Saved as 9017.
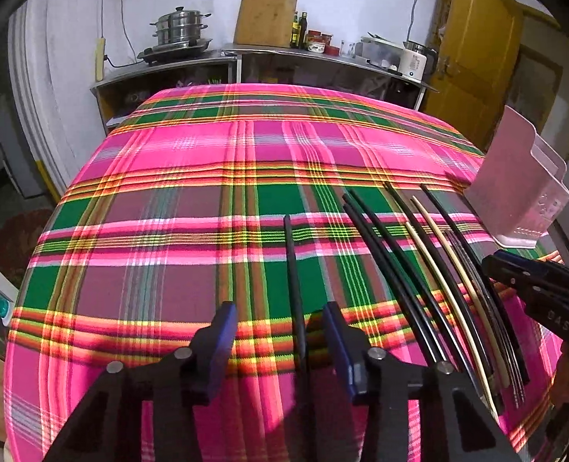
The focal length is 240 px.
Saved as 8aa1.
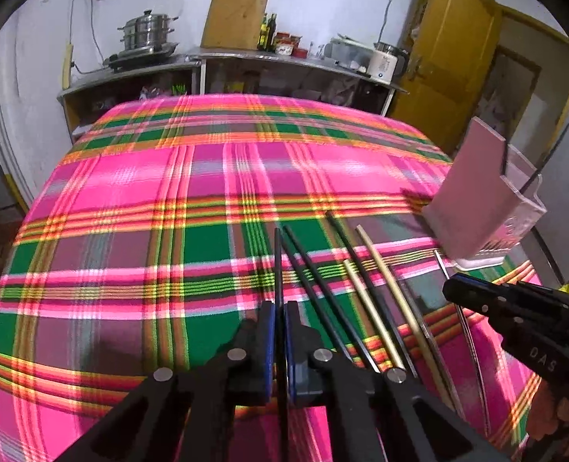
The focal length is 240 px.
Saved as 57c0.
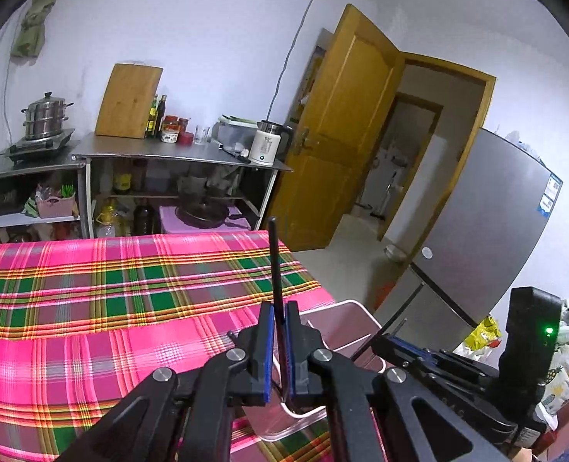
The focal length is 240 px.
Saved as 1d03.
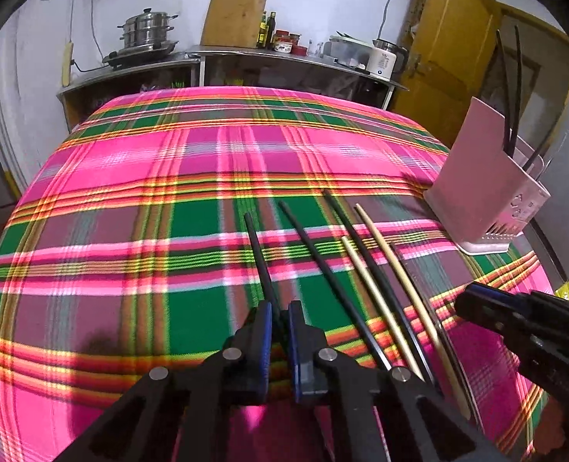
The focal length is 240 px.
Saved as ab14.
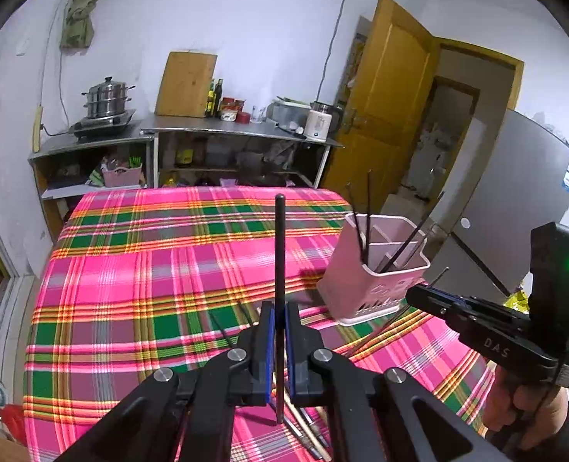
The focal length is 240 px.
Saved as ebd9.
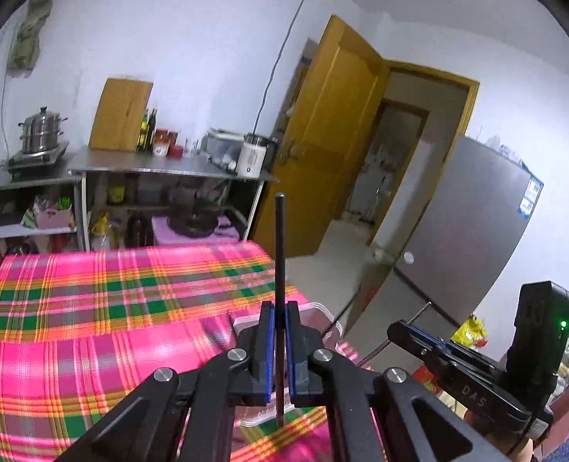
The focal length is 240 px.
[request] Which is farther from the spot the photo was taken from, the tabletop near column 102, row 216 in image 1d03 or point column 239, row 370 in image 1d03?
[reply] tabletop near column 102, row 216 in image 1d03
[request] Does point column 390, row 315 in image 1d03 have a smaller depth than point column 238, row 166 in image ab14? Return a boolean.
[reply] true
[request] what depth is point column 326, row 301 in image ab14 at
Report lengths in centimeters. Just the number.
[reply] 37.1
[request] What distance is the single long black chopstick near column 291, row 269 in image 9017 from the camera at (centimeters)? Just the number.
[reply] 14.4
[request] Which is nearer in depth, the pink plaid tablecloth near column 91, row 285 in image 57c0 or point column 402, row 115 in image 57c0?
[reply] pink plaid tablecloth near column 91, row 285 in image 57c0
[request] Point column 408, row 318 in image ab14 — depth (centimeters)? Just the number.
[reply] 37.5
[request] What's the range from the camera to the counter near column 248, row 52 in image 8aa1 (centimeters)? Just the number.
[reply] 93.3
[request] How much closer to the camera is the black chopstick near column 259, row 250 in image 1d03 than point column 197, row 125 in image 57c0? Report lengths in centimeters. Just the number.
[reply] 119.2
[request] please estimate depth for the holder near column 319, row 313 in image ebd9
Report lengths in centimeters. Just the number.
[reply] 34.2
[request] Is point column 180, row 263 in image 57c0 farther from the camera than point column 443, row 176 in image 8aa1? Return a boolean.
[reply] true
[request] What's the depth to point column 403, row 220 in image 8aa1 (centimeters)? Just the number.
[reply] 23.7
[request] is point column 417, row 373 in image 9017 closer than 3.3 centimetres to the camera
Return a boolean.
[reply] false
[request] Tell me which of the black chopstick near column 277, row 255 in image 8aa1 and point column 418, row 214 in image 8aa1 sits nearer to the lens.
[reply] black chopstick near column 277, row 255 in image 8aa1
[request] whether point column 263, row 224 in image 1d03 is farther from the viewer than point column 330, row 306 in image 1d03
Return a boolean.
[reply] true
